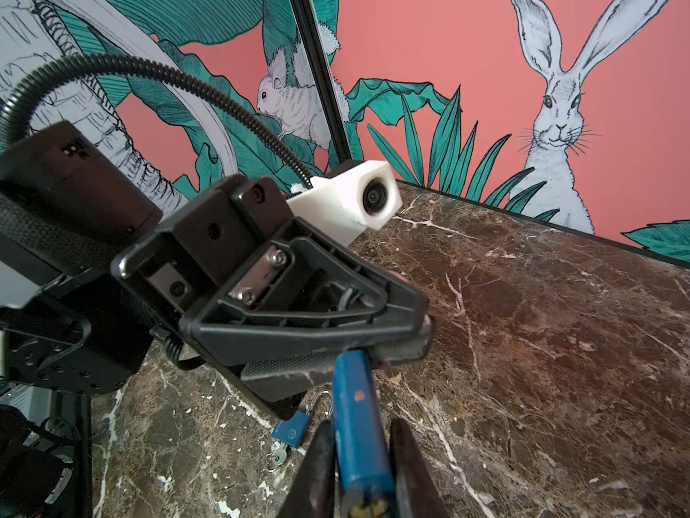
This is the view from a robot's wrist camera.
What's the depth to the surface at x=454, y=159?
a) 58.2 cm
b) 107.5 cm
a)
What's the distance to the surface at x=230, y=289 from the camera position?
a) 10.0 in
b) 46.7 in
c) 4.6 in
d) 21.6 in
c)
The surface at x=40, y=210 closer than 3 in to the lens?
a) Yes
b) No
b)
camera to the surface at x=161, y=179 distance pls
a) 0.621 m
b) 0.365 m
a)
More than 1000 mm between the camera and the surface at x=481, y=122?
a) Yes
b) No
b)
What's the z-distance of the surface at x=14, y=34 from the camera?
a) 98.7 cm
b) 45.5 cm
b)
